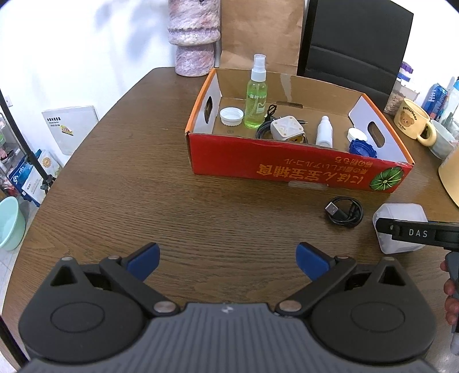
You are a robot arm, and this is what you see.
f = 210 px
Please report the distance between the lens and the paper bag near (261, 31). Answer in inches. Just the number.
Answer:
16
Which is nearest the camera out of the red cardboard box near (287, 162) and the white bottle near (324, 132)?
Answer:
red cardboard box
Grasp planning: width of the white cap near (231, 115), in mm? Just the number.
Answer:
41
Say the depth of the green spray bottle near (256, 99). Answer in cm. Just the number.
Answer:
31
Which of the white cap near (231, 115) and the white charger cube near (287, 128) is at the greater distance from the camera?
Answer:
white cap
